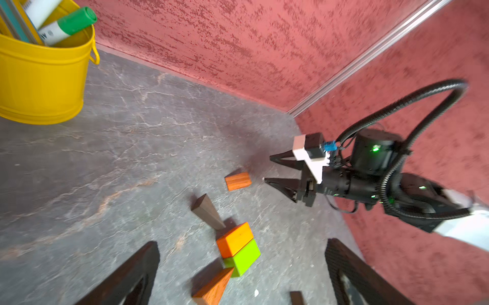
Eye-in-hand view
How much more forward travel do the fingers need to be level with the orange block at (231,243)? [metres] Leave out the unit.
0.129
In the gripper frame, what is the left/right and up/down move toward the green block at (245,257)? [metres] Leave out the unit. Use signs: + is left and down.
-0.005, +0.196
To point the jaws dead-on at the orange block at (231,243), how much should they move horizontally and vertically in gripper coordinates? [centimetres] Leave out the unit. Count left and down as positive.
+1.8, +17.1
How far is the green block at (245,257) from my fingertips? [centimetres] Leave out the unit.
23.0
